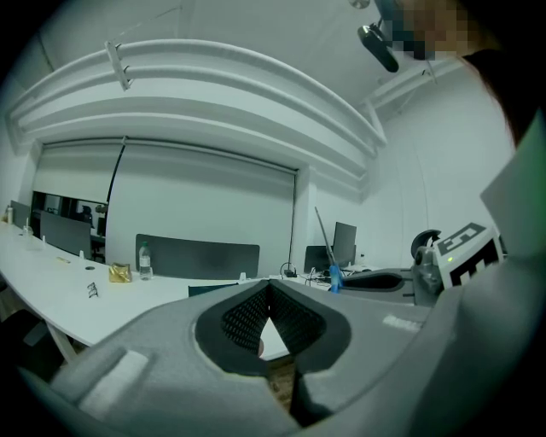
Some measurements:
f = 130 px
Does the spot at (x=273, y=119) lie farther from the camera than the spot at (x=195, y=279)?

Yes.

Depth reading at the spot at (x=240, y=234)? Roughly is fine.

1.13 metres.

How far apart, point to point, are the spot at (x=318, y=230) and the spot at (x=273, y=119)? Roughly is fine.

1.15 metres.

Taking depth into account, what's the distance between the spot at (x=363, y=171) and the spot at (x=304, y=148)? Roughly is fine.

1.08 metres.

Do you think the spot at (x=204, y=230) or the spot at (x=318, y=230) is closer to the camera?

The spot at (x=204, y=230).

